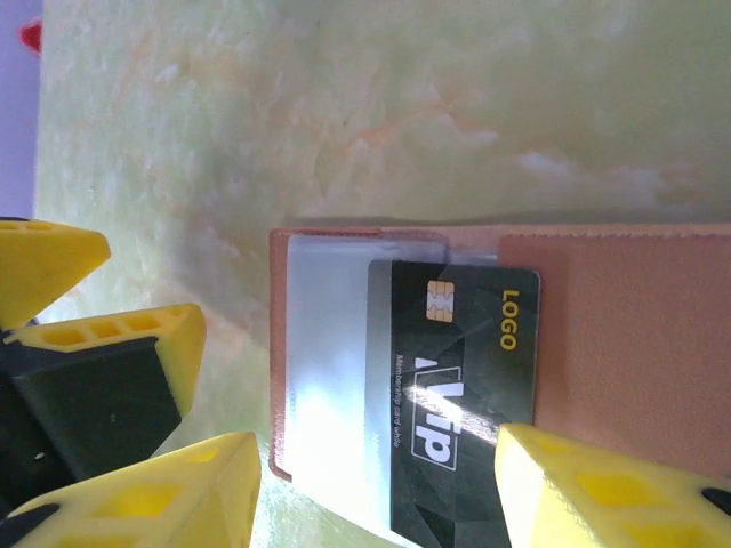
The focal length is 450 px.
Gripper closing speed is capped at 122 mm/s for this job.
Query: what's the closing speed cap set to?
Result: 122 mm/s
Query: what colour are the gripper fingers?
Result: yellow and black
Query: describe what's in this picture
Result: A yellow and black gripper is over a brown leather-look card holder with a dark VIP membership card in it, on a pale green marbled surface.
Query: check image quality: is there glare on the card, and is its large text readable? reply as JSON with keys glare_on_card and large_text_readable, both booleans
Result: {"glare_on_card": true, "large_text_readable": true}
Query: Depth to the black card seen at (457, 377), please. Tell me briefly.
Result: It's about 12.5 centimeters away.
